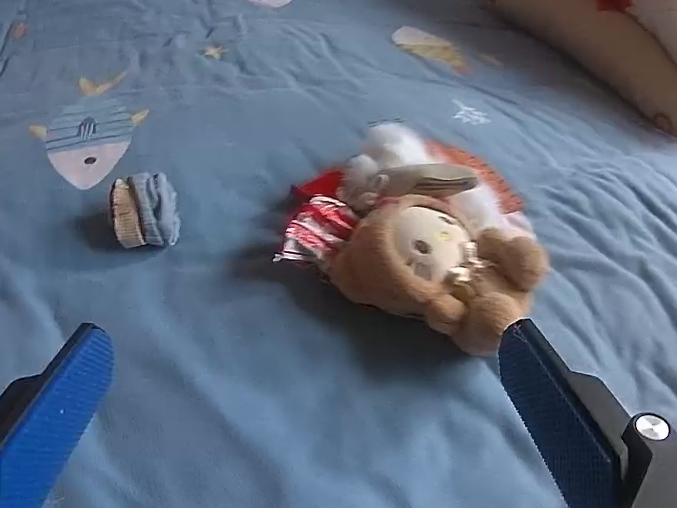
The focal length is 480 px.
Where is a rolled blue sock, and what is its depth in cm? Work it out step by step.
Position in the image: (145, 211)
Edges: (144, 173), (144, 246)
Span in pixels = 246 − 173 = 73 px
Real span ≈ 5.1 cm
Depth = focal length × real span ÷ span in pixels = 480 × 5.1 ÷ 73 = 33.5 cm
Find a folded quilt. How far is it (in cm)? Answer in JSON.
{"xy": [649, 8], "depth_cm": 58.7}
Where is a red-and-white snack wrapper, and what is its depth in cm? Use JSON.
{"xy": [317, 227], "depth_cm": 32.3}
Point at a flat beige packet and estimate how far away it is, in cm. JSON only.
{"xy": [426, 180], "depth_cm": 33.1}
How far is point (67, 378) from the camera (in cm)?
8.7
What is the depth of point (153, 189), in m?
0.318
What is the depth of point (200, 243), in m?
0.335
